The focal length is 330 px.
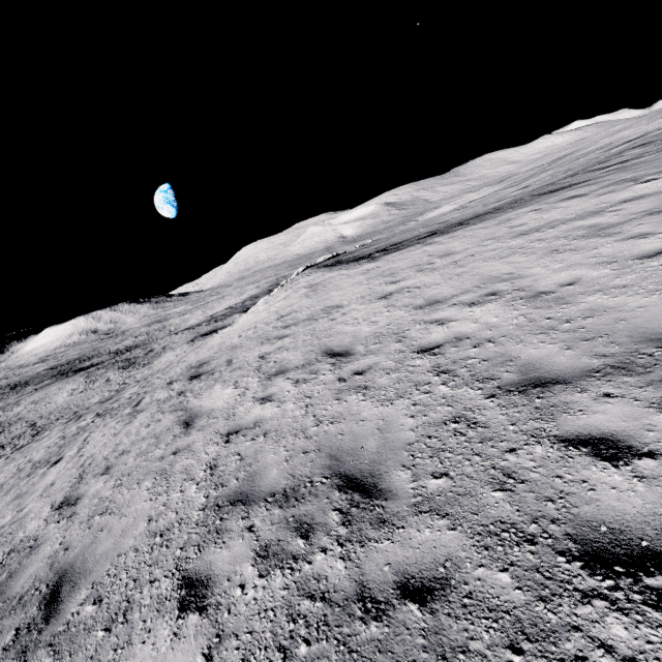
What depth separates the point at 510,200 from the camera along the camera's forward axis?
16.7 metres

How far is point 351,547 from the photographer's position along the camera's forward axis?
9.99ft

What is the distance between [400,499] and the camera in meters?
3.33

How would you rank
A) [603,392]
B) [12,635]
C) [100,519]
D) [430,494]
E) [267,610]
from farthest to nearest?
[100,519], [12,635], [603,392], [430,494], [267,610]

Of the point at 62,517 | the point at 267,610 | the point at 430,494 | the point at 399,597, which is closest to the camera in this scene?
the point at 399,597

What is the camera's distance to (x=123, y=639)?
124 inches

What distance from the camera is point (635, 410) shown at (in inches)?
123

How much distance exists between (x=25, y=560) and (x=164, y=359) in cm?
3921

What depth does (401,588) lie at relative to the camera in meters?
2.54

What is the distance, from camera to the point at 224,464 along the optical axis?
214 inches

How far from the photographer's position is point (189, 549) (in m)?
3.91

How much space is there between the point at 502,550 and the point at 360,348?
17.1 ft

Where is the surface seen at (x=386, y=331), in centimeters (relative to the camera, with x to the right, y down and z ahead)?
(129, 1, 771)

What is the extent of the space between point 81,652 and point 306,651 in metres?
2.52

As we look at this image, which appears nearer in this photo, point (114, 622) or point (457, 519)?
point (457, 519)

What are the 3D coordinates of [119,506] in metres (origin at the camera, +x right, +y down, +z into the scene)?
(-3.66, 3.03, 5.73)

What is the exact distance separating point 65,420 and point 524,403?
1550 inches

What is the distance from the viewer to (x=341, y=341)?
27.5 feet

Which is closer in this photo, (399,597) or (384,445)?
(399,597)

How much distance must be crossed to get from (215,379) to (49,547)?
590 cm

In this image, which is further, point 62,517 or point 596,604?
point 62,517

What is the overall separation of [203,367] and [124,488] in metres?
7.72

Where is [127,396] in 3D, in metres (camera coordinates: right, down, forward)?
(-12.23, 3.95, 19.92)
